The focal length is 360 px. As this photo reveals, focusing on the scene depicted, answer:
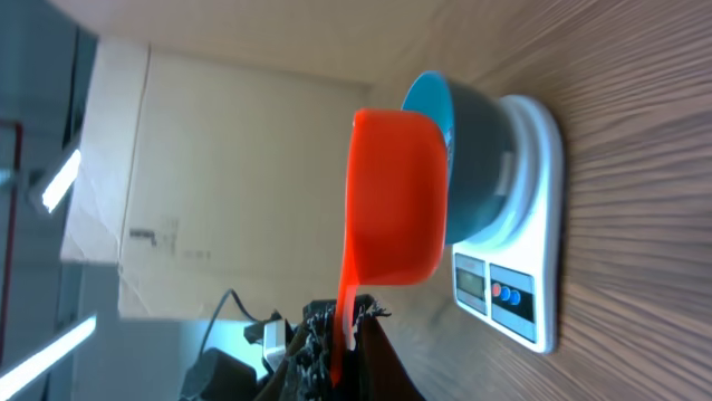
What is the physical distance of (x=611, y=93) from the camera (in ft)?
0.84

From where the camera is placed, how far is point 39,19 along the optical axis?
2.48 m

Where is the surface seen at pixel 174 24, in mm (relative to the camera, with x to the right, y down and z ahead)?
(-408, -397, 803)

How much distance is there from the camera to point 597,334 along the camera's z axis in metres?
0.25

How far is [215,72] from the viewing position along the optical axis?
1022 mm

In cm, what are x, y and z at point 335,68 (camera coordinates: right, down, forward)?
(-5.5, -35.0, 95.7)

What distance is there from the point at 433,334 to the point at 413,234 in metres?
0.46

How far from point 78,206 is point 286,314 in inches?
26.91

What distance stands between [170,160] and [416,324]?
0.86 meters

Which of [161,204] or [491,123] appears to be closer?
[491,123]

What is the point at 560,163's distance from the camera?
0.928ft

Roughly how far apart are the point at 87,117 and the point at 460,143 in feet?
3.64

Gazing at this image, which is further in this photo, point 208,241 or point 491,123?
point 208,241

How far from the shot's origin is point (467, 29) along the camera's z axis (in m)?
0.49

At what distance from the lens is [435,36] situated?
0.60m

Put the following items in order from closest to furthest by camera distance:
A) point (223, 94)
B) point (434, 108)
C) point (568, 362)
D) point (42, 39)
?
point (568, 362) < point (434, 108) < point (223, 94) < point (42, 39)

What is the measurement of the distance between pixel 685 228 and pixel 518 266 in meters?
0.12

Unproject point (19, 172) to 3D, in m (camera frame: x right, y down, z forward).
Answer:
(-2.457, -0.204, 2.597)

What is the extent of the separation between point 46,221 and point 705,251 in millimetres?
3383

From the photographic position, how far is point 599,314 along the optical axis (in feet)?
0.82

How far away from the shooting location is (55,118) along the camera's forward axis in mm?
2603

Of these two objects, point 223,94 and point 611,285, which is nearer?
point 611,285

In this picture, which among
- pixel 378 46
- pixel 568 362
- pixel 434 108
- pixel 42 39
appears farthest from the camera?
pixel 42 39
